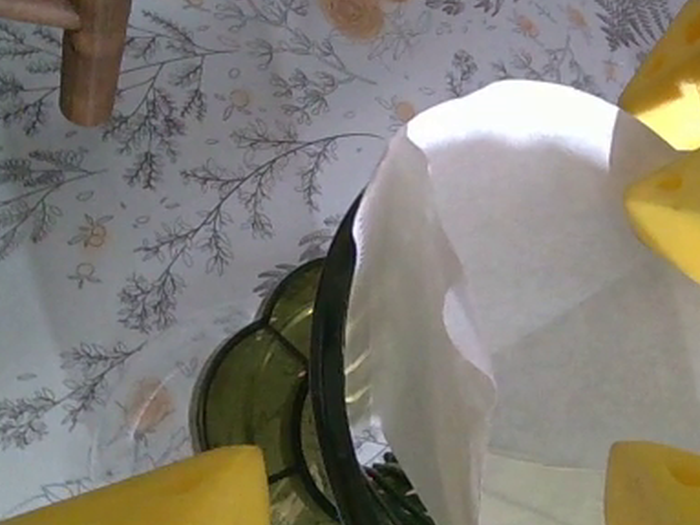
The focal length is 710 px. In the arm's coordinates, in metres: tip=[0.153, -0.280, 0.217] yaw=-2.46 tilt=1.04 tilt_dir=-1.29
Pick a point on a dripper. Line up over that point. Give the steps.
Dripper: at (355, 507)
Spot straight below the gripper: (375, 489)
Error right in the picture ≈ -0.003 m
Error up in the picture ≈ -0.003 m
Picture right, in the arm's axes = (cos(yaw), sin(yaw)) = (cos(-2.46), sin(-2.46)) = (-0.777, -0.630)
Picture up, in the arm's axes = (-sin(yaw), cos(yaw)) = (0.630, -0.777)
Move = error right * picture right + error up * picture up = -0.003 * (-0.777, -0.630) + (-0.003) * (0.630, -0.777) = (0.000, 0.004) m
New position = tip + move = (0.153, -0.280) + (0.000, 0.004) = (0.153, -0.276) m
Length of the move = sqrt(0.000^2 + 0.004^2) = 0.004 m
Lined up already (within 0.02 m)? 0.004 < 0.02, so yes
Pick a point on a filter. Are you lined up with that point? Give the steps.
Filter: at (565, 324)
Spot straight below the gripper: (375, 489)
Error right in the picture ≈ 0.052 m
Error up in the picture ≈ 0.037 m
Picture right, in the arm's axes = (cos(yaw), sin(yaw)) = (cos(-2.46), sin(-2.46)) = (-0.777, -0.630)
Picture up, in the arm's axes = (-sin(yaw), cos(yaw)) = (0.630, -0.777)
Move = error right * picture right + error up * picture up = 0.052 * (-0.777, -0.630) + 0.037 * (0.630, -0.777) = (-0.017, -0.062) m
New position = tip + move = (0.153, -0.280) + (-0.017, -0.062) = (0.136, -0.342) m
Length of the move = sqrt((-0.017)^2 + (-0.062)^2) = 0.064 m
Lined up (within 0.02 m)? 0.064 >= 0.02, so no
